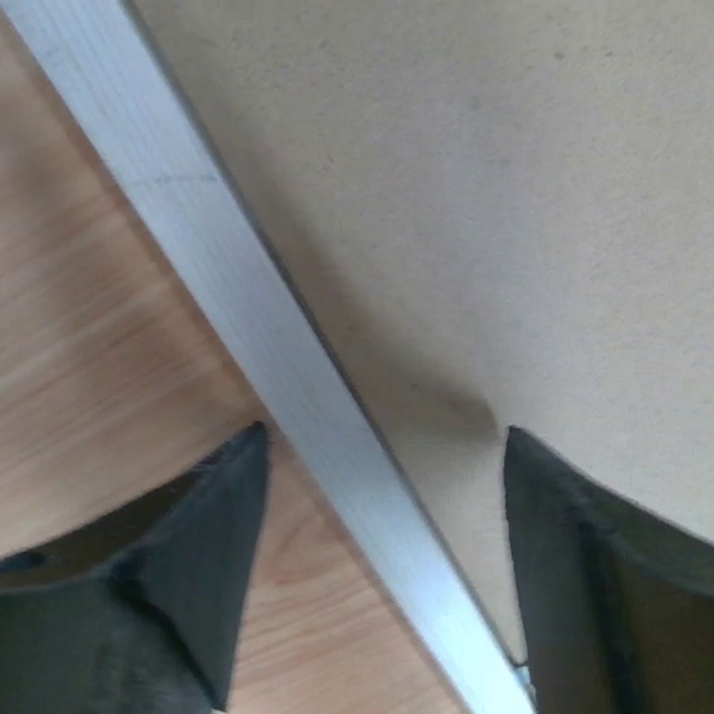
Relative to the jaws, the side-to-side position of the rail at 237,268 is one inch to the left.
